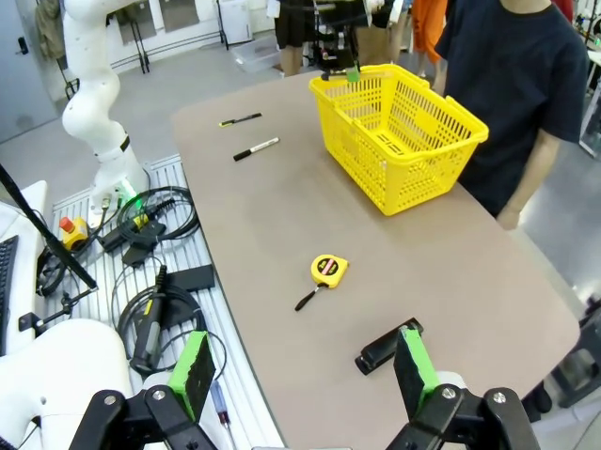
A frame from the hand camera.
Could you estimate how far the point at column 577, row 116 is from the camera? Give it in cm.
55.6 centimeters
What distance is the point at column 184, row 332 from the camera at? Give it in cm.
70.4 centimeters
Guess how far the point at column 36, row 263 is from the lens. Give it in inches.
31.2 inches
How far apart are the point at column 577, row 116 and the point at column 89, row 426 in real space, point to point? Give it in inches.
35.1 inches
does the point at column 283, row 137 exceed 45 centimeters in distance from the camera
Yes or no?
Yes
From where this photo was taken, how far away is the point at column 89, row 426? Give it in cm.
7.1 centimeters
